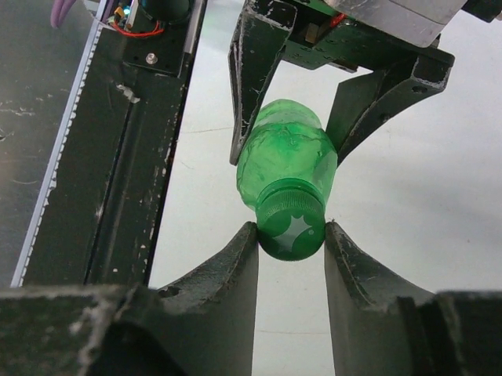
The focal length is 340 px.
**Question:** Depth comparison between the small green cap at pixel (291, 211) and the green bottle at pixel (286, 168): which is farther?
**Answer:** Of the two, the small green cap at pixel (291, 211) and the green bottle at pixel (286, 168), the farther is the green bottle.

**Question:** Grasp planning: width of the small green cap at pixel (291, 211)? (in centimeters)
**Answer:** A gripper closing on the small green cap at pixel (291, 211) needs an opening of about 2.8 centimeters.

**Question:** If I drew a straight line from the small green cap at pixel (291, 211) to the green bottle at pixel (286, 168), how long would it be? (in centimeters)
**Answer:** Going straight from the small green cap at pixel (291, 211) to the green bottle at pixel (286, 168) covers 3.8 centimeters.

